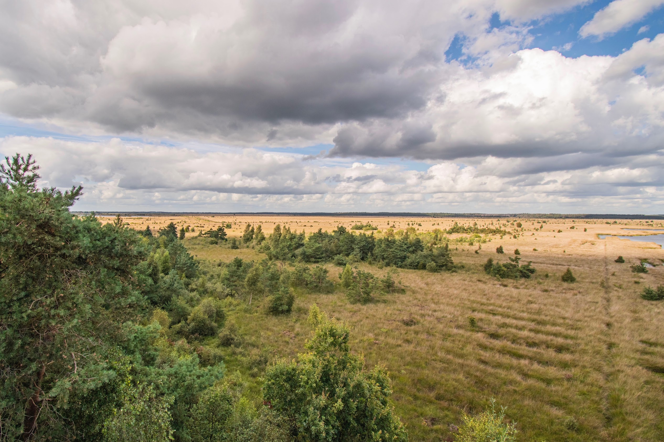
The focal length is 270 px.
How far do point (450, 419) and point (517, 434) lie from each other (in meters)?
3.47

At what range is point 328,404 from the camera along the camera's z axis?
34.3 feet

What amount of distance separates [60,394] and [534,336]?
34631mm

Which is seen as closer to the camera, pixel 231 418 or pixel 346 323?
pixel 231 418

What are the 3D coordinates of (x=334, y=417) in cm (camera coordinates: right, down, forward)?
(8, 730, 1003)

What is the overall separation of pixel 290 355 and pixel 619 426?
70.1ft

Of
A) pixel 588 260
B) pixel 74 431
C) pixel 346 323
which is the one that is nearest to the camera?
pixel 74 431

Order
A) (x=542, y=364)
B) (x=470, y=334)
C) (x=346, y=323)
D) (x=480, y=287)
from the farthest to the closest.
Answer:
(x=480, y=287)
(x=470, y=334)
(x=542, y=364)
(x=346, y=323)

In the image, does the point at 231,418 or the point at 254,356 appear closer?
the point at 231,418

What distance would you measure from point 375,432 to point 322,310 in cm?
2494

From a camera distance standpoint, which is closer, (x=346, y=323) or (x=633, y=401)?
(x=346, y=323)

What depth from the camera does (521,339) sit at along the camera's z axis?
87.2ft

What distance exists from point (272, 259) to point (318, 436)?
56.3 metres

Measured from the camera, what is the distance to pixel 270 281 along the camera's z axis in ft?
129

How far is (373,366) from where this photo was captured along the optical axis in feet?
72.1

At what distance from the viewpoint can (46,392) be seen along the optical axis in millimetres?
8625

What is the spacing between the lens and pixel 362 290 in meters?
39.1

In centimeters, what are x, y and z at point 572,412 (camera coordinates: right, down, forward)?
(1462, 1170, 1650)

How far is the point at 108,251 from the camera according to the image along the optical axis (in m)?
9.68

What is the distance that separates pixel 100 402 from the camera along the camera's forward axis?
9.24m

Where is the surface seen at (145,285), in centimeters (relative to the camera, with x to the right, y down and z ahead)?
(-805, 277, 1168)

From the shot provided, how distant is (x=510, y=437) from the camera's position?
8.31 metres

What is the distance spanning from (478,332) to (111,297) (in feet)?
103
